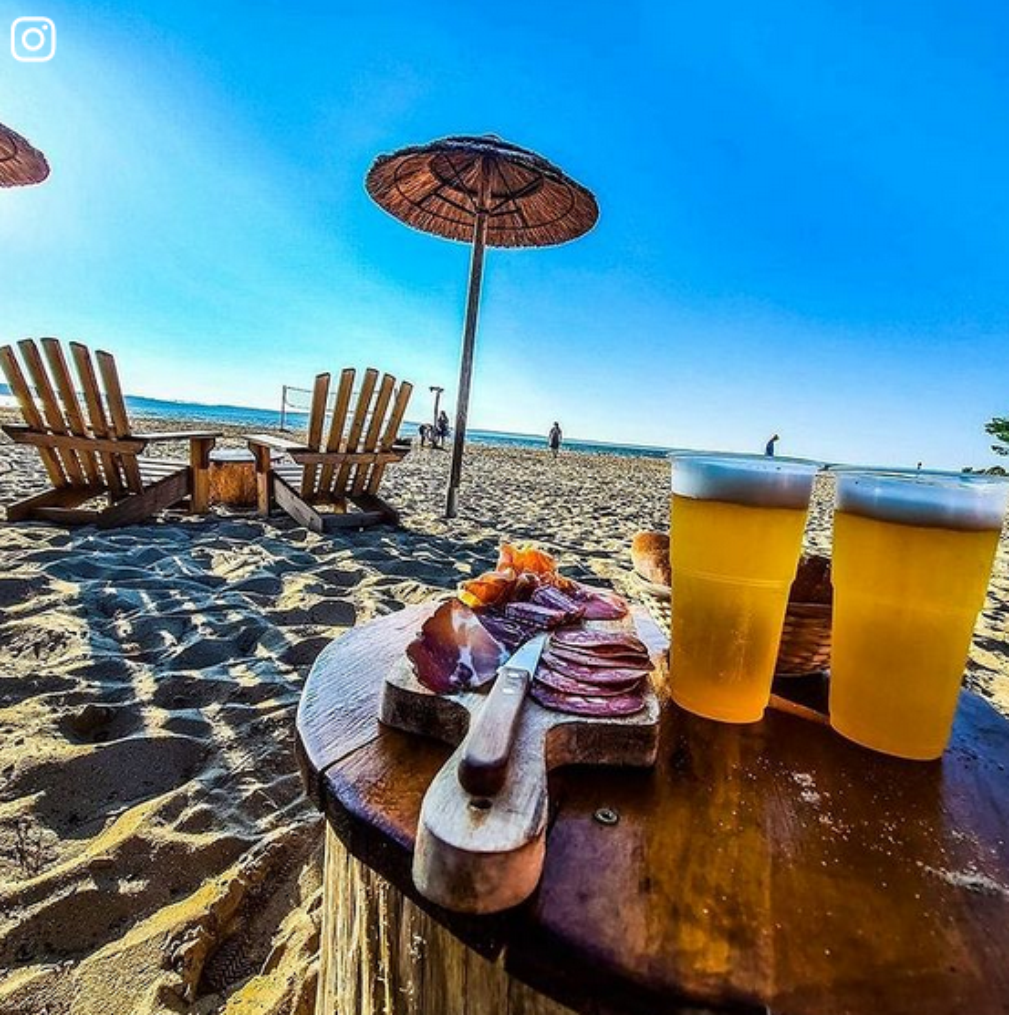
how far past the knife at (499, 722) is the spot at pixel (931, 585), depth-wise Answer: by 0.080 m
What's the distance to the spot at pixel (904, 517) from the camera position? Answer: Estimated at 0.495 m.
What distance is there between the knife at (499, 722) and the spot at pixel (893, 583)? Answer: Just about 0.302 m.
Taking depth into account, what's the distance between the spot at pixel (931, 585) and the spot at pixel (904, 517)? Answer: I get 0.051 m.
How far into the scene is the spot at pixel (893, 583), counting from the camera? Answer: Maybe 0.505 m.
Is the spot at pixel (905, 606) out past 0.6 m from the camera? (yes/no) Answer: no
